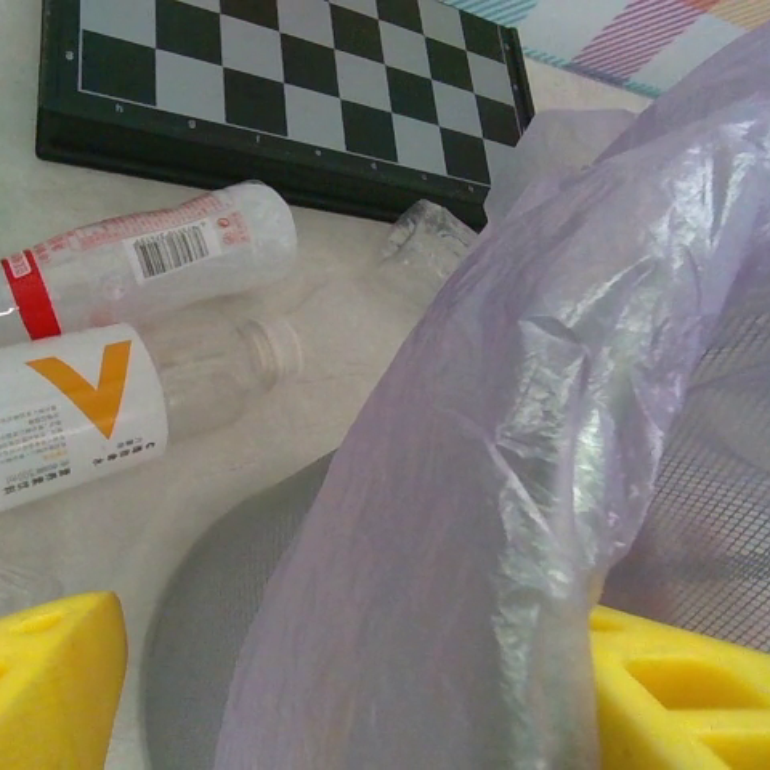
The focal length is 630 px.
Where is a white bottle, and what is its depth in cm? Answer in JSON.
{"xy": [133, 268], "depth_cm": 29.6}
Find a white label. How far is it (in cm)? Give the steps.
Pixel: (2, 429)
Edge pixels: (8, 348), (55, 492)
Apparent size = sqrt((55 - 8)^2 + (492 - 348)^2) = 151 px
Real size: about 6.2 cm
Depth = focal length * real size / apparent size = 630 * 6.2 / 151 = 25.9 cm
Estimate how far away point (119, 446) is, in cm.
26.7
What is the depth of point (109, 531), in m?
0.310
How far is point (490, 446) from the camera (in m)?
0.065
